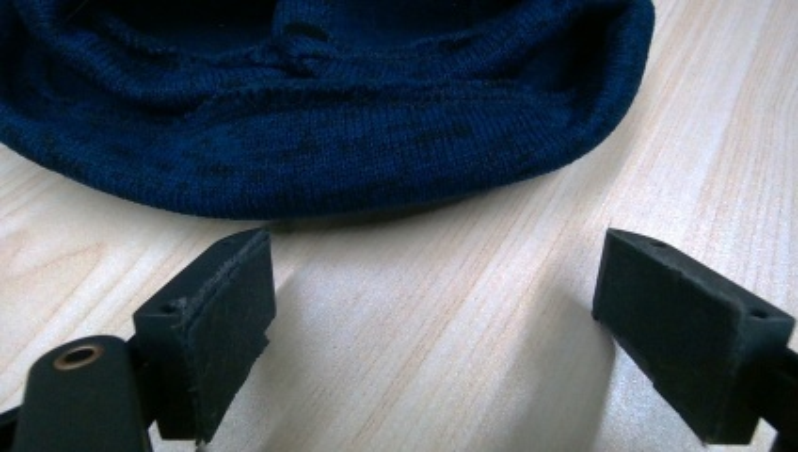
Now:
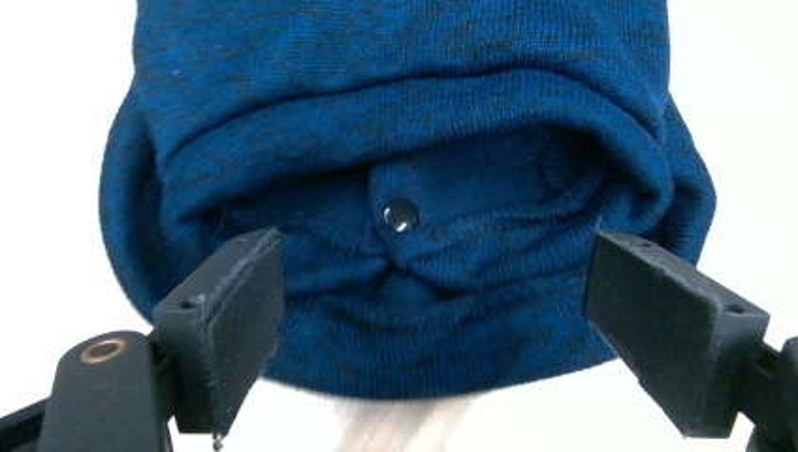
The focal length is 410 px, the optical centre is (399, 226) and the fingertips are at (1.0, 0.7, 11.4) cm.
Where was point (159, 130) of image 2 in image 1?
out of view
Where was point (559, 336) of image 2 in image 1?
[481, 133]
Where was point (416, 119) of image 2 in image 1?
out of view
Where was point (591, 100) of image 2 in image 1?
out of view
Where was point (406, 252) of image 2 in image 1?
[301, 50]
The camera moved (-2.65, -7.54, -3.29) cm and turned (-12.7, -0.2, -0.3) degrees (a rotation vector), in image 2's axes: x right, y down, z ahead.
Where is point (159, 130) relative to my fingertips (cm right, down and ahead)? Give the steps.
Match in image 1: out of view, so can't triangulate
Depth ≈ 12.0 cm
Right of the camera = (x - centre x) · depth / focal length = (159 - 399) · 12.0 / 410 = -7.0 cm
Down from the camera = (y - centre y) · depth / focal length = (130 - 226) · 12.0 / 410 = -2.8 cm
From the fingertips = (right, down, depth) - fingertips = (-7.0, -2.8, 12.0) - (1.0, 0.7, 11.4) = (-8.0, -3.5, 0.6) cm
Between the fingers? no
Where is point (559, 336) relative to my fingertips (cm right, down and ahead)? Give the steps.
Match in image 1: (481, 133)
Lens distortion: small
Corrected for the turn = (481, 133) rotated by (12.7, 0.2, 0.3) degrees = (490, 31)
Parallax in y = 31 - 336 = -305 px
Pixels from centre = 31 - 226 = -195 px
Depth = (focal length · move down - pixels from centre · move ahead) / parallax = (410 · (-7.54) - (-195) · (-3.29)) / (-305) = (-3091.4 - 641.55) / (-305) = -3732.95 / (-305) = 12.2 cm
Right of the camera = (x - centre x) · depth / focal length = (559 - 399) · 12.2 / 410 = 4.8 cm
Down from the camera = (y - centre y) · depth / focal length = (336 - 226) · 12.2 / 410 = 3.3 cm
From the fingertips = (right, down, depth) - fingertips = (4.8, 3.3, 12.2) - (1.0, 0.7, 11.4) = (3.8, 2.6, 0.8) cm
Between the fingers? no
